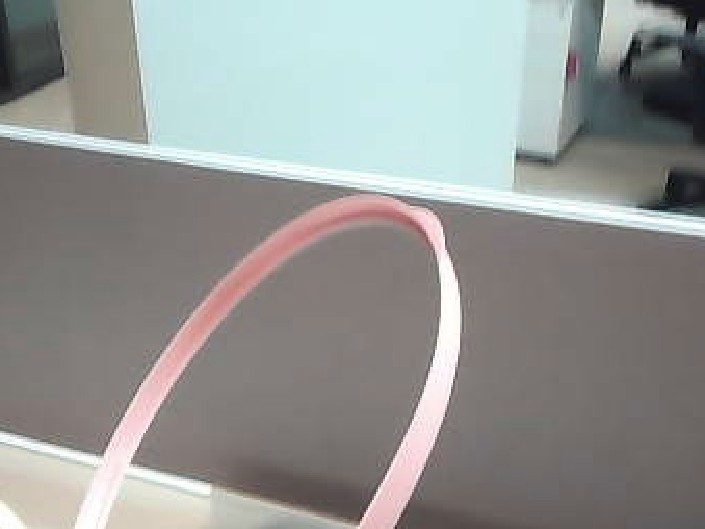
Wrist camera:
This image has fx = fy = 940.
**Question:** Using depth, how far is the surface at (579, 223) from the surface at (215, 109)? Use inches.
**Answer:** 65.4 in

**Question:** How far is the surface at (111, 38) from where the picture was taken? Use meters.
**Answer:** 2.184 m

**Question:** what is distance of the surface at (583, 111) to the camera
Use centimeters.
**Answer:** 396.0 cm

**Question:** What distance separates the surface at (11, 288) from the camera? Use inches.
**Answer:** 33.2 in

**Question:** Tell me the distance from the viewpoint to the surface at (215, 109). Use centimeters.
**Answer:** 218.6 cm

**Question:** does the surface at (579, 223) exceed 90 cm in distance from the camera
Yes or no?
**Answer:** no

